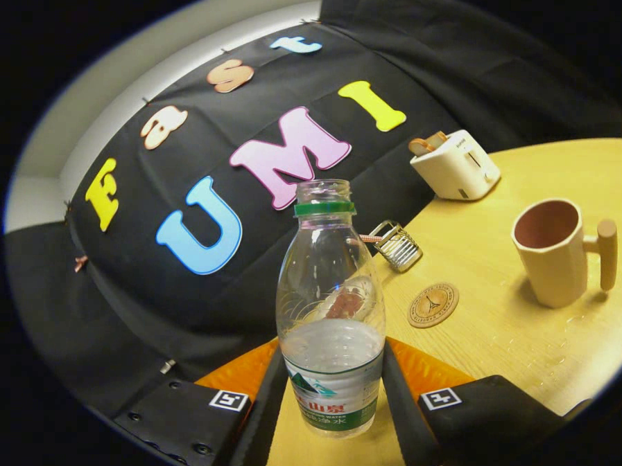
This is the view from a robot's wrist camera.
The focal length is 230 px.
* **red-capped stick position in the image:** Not found
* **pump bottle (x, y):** Not found
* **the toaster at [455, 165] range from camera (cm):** 40
